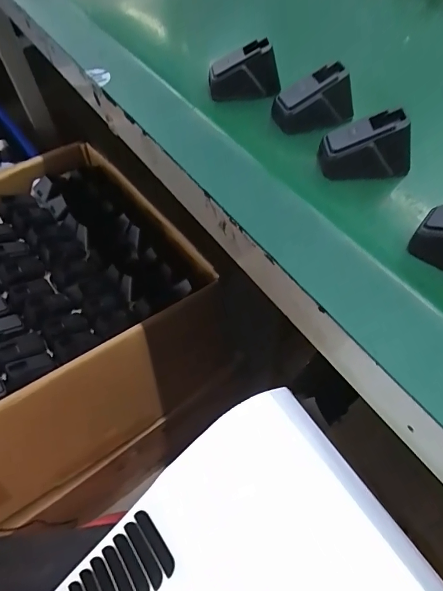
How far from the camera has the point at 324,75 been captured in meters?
0.35

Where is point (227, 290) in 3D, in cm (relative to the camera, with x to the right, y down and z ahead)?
(1.0, -0.8, 65.6)

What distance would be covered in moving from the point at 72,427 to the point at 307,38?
3.491ft

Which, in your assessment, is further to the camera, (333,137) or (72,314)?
(72,314)

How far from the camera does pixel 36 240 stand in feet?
2.28

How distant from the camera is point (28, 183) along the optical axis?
29.77 inches

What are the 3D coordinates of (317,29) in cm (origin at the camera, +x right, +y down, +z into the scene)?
(24.6, -67.8, 104.1)

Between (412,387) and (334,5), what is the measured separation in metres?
1.10

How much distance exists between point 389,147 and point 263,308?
0.37 metres

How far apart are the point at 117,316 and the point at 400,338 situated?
1.588 ft

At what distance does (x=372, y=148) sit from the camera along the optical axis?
0.31 meters

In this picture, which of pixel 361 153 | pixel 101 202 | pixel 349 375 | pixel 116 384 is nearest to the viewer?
pixel 349 375

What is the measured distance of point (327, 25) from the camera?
1.05 m

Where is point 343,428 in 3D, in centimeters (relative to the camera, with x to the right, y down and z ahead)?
(24.5, 26.7, 82.0)

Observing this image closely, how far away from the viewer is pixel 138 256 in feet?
2.43

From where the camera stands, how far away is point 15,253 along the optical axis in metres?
0.70

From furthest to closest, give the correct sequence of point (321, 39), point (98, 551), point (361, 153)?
point (321, 39)
point (361, 153)
point (98, 551)

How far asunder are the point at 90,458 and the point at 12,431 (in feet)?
0.44

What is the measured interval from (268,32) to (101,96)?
0.75 m

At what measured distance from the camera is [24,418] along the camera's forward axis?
57.9 cm

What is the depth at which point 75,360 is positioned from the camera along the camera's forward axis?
1.926 ft

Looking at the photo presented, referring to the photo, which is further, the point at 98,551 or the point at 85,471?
the point at 85,471

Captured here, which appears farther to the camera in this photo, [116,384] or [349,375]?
[116,384]
